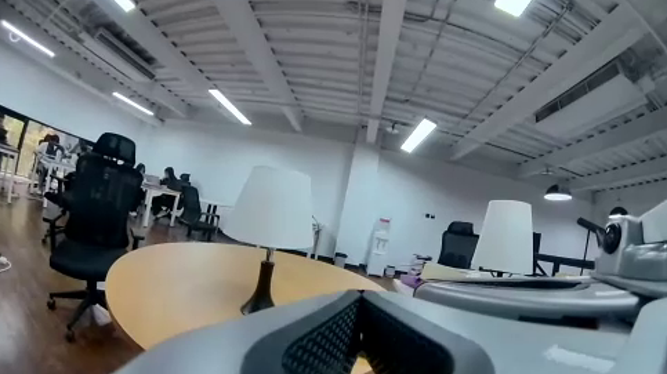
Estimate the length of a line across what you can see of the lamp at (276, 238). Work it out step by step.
True size ≈ 16.0 cm
Edges: (239, 240), (313, 237)
Size in the image = √((313 − 239)² + (240 − 237)²) = 74 px
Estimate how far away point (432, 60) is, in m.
2.205
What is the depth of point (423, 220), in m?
4.348
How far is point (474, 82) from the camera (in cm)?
236.6
